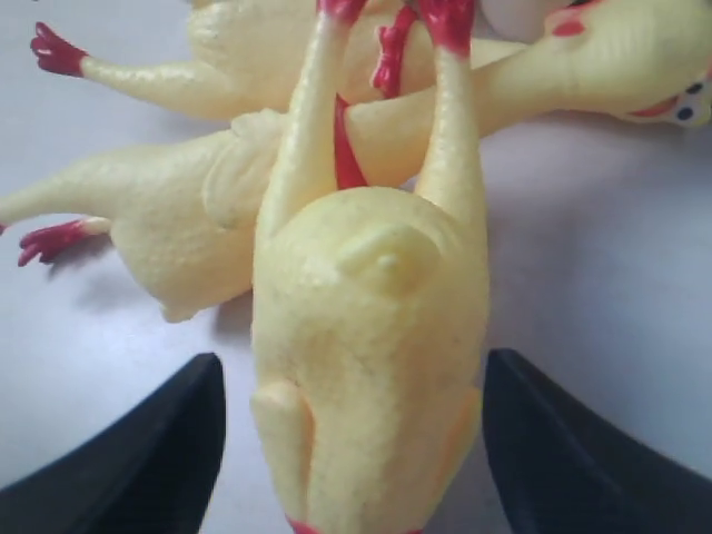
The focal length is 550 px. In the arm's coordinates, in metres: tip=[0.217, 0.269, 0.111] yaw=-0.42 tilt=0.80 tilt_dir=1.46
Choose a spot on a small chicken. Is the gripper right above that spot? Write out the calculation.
Small chicken: at (372, 277)
Going straight down, the gripper lands at: (392, 409)
Offset right in the image ≈ 0.000 m
Offset up in the image ≈ 0.032 m
Image right, in the arm's axes = (cos(yaw), sin(yaw)) = (cos(-0.42), sin(-0.42)) = (0.913, -0.408)
Image up, in the arm's axes = (-sin(yaw), cos(yaw)) = (0.408, 0.913)
Move = offset right · image right + offset up · image up = 0.000 · (0.913, -0.408) + 0.032 · (0.408, 0.913) = (0.013, 0.029) m
Goal = tip + move = (0.217, 0.269) + (0.013, 0.029) = (0.230, 0.298) m
Length of the move = √(0.013² + 0.029²) = 0.032 m
Lined up (within 0.02 m)? 0.032 ≥ 0.02, so no
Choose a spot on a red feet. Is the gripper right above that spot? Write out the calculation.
Red feet: at (58, 56)
Going straight down, the gripper lands at: (392, 409)
Offset right in the image ≈ -0.201 m
Offset up in the image ≈ 0.202 m
Image right, in the arm's axes = (cos(yaw), sin(yaw)) = (cos(-0.42), sin(-0.42)) = (0.913, -0.408)
Image up, in the arm's axes = (-sin(yaw), cos(yaw)) = (0.408, 0.913)
Move = offset right · image right + offset up · image up = -0.201 · (0.913, -0.408) + 0.202 · (0.408, 0.913) = (-0.101, 0.266) m
Goal = tip + move = (0.217, 0.269) + (-0.101, 0.266) = (0.116, 0.535) m
Length of the move = √((-0.101)² + 0.266²) = 0.285 m
Lined up (within 0.02 m)? 0.285 ≥ 0.02, so no
